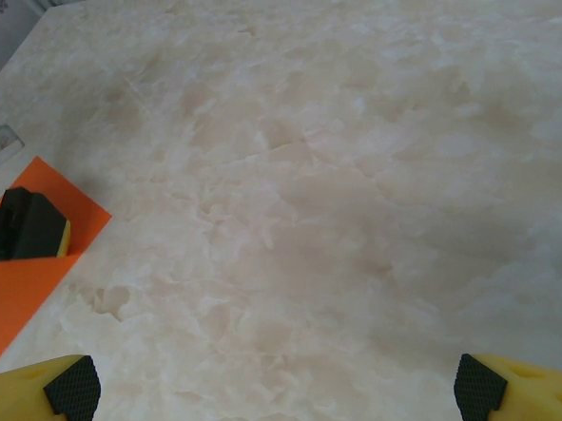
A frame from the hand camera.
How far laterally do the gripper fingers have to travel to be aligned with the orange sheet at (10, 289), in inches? 9.8 to the left
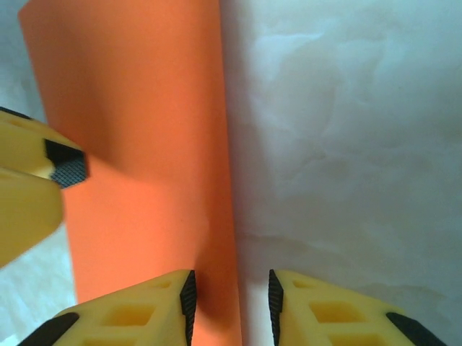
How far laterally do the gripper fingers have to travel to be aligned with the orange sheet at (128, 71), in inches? 1.6 to the left
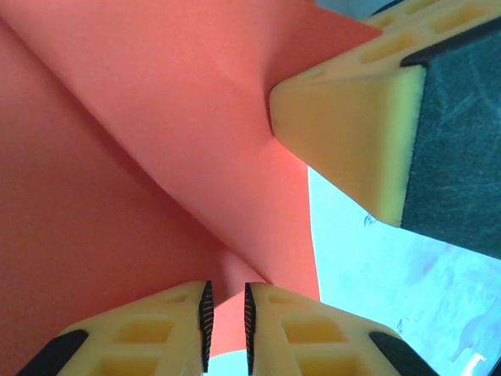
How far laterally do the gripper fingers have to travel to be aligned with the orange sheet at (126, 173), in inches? 0.9 to the left
